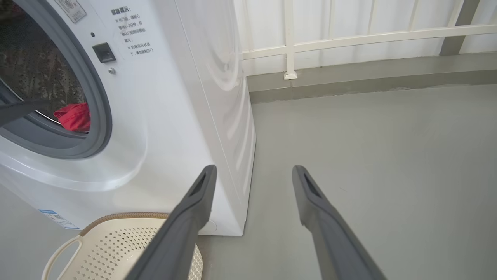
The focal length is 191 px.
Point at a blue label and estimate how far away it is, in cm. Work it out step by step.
Location: (54, 218)
Opposite edges: (42, 209), (74, 229)
Apparent size = √((74 − 42)² + (229 − 209)²) = 38 px
Physical size ≈ 10.6 cm
Distance = focal length × physical size / apparent size = 191 × 10.6 / 38 = 53.3 cm
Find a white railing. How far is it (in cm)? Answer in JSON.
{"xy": [349, 40], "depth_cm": 94.4}
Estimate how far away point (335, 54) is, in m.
1.06
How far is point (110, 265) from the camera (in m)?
0.47
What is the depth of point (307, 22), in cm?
94.6
